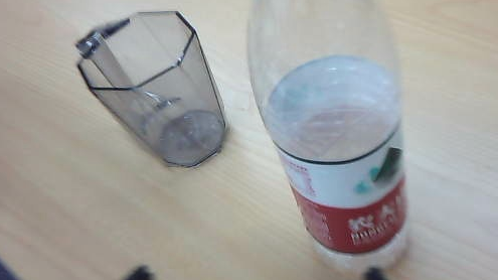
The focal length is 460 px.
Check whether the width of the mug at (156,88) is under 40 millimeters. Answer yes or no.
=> no
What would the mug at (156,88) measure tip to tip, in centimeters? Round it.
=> 12
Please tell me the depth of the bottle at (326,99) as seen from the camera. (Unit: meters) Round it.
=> 0.17
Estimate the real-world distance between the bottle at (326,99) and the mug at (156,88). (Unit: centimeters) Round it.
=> 16
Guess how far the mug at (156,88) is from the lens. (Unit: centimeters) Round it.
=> 29
